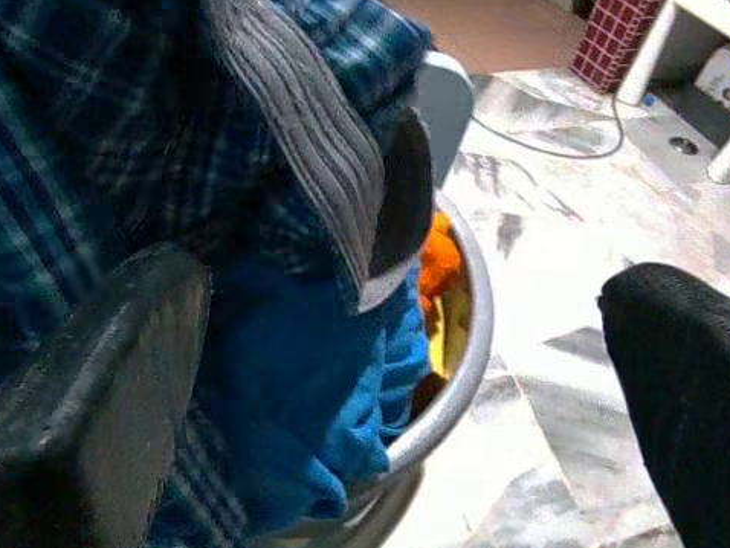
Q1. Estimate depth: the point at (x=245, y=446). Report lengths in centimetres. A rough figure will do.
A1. The camera is 24 cm from the point at (x=245, y=446).

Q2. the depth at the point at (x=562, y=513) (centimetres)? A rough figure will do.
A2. Approximately 93 cm.

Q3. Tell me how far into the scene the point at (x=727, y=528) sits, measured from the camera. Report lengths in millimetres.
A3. Roughly 71 mm from the viewpoint.

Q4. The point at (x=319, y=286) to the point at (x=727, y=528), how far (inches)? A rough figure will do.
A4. My estimate is 7 in.

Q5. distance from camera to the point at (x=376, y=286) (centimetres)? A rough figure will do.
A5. 25 cm, roughly.

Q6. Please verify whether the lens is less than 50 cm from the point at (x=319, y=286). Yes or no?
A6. Yes.

